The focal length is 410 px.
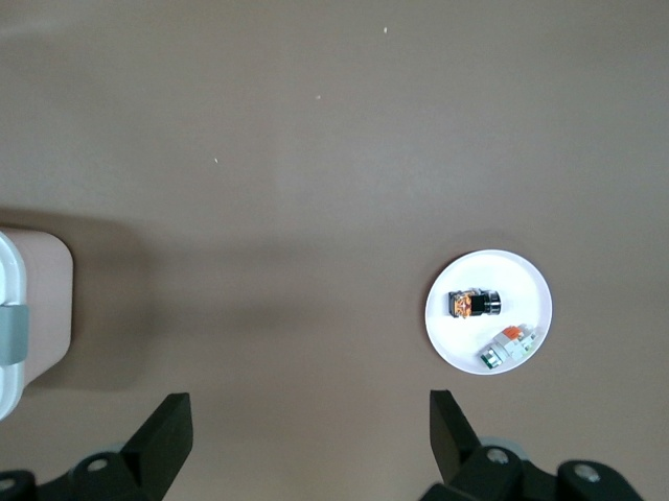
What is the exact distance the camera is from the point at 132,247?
57.9 cm

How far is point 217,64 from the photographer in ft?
1.812

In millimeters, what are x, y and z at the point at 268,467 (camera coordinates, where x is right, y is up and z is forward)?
(-106, -332, 620)

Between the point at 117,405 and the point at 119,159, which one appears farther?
the point at 117,405

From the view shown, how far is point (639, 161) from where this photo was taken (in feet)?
1.889

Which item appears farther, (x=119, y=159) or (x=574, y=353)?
(x=574, y=353)

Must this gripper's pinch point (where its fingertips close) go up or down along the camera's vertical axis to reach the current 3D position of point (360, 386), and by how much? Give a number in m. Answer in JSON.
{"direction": "down", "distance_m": 0.143}

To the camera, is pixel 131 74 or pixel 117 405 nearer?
pixel 131 74

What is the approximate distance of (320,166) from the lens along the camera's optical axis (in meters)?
0.570

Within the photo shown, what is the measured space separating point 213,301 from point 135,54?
0.358 metres

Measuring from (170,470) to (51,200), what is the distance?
0.581 metres

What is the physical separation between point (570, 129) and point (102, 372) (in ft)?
2.517

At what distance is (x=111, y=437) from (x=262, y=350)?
0.272 metres

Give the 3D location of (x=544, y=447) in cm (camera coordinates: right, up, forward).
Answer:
(32.2, -30.4, 62.3)

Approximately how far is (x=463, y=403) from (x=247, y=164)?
1.571ft

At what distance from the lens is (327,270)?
58.7 cm

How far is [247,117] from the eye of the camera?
1.841 feet

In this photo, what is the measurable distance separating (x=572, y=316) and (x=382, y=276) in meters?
0.293

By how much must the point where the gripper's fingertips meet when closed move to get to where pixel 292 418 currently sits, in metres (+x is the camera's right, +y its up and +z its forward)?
(-0.057, -0.192, 0.448)

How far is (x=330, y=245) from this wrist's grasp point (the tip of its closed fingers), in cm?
42.5

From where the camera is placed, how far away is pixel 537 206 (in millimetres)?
581

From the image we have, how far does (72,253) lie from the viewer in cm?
57.8

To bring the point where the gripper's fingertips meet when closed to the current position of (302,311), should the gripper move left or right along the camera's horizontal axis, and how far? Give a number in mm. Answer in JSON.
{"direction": "left", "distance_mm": 40}

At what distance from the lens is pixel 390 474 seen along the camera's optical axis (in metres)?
0.625

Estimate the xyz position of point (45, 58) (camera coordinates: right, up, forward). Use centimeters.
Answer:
(-39.8, 26.5, 54.8)
